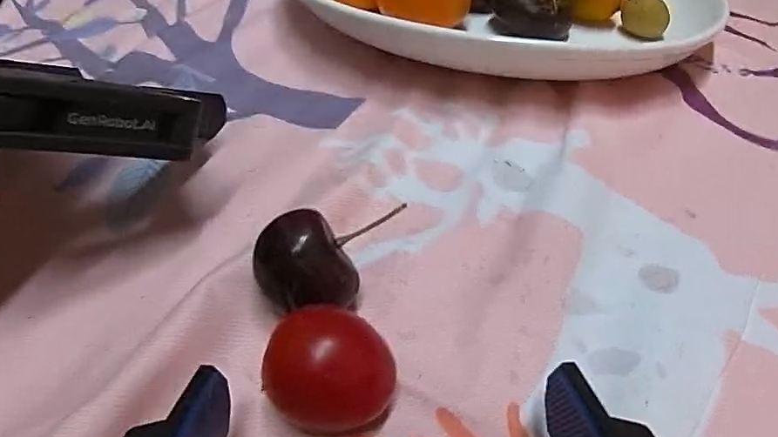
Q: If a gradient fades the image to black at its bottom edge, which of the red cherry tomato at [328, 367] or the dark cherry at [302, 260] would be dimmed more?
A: the red cherry tomato
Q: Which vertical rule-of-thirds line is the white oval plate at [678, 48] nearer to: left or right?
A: right
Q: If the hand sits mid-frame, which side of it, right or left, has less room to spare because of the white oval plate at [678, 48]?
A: right
